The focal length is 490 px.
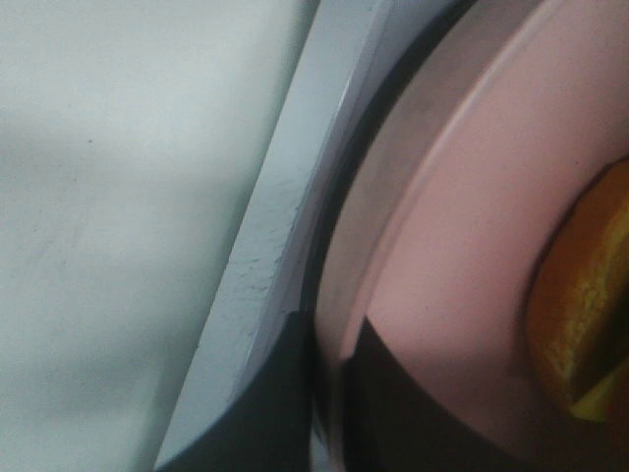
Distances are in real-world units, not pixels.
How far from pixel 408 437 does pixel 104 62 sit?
13.7 centimetres

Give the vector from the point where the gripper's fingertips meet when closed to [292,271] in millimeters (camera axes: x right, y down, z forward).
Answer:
(-7, -14, 37)

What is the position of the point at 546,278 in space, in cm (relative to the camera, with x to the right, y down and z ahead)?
(6.6, 1.7, 13.9)

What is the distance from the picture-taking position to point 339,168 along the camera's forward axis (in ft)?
0.517

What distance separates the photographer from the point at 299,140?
0.521 feet

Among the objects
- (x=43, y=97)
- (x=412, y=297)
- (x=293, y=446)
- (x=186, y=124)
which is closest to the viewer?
(x=293, y=446)

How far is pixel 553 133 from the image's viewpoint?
0.123 metres

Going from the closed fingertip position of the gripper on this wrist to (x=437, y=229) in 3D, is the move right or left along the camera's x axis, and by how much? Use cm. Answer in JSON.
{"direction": "right", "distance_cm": 3.0}

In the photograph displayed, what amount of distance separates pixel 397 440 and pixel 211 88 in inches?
5.55

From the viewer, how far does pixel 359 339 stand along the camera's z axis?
97 millimetres

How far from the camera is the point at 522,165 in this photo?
4.86 inches

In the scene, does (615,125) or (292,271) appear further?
(292,271)

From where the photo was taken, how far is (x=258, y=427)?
0.070 meters

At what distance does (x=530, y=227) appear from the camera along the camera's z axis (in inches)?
5.30

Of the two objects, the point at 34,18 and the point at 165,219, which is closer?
the point at 34,18

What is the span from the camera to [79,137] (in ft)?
0.502

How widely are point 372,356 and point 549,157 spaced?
72 millimetres

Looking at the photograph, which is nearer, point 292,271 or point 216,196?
point 292,271

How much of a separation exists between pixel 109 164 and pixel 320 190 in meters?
0.070

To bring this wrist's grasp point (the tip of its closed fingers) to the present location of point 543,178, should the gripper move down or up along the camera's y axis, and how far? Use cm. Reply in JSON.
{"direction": "up", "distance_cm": 4.1}

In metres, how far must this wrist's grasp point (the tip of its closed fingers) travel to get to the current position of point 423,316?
0.029

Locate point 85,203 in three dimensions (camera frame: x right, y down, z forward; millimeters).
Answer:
(-74, -4, 159)

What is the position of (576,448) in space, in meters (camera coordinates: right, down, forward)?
(0.082, 0.072, 0.155)

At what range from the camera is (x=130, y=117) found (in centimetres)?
16.1

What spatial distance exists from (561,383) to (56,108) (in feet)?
0.540

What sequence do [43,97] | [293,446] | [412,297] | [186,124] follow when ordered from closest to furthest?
[293,446] → [412,297] → [43,97] → [186,124]

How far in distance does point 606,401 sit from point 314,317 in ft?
0.303
